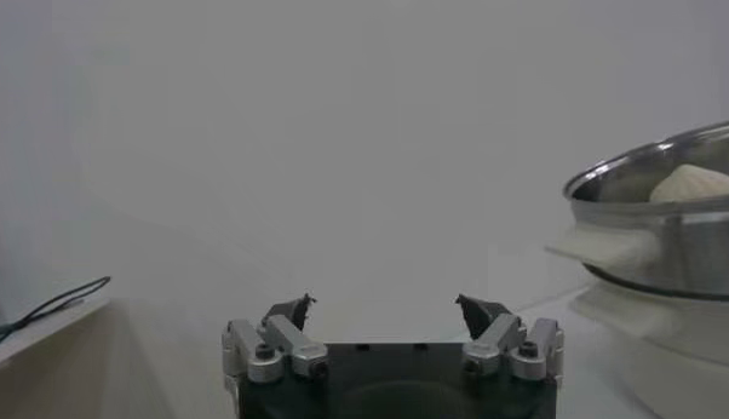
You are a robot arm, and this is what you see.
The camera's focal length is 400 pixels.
1. Give the depth of the spot at pixel <80, 236> relative to the camera. Report lengths in inches. Round it. Spell it out.
Twenty-five inches
2. depth of the spot at pixel <62, 397>
Report lengths in inches. Round it. Spell it out.
Twenty-seven inches
3. Check if the spot at pixel <623, 183> is closer to camera than the spot at pixel <211, 206>. Write 1 for yes and 0 for no.
1
4. Compute the depth of the spot at pixel <451, 70> in camera coordinates. Report lengths in inches. Round it. Spell it out.
Twenty-five inches
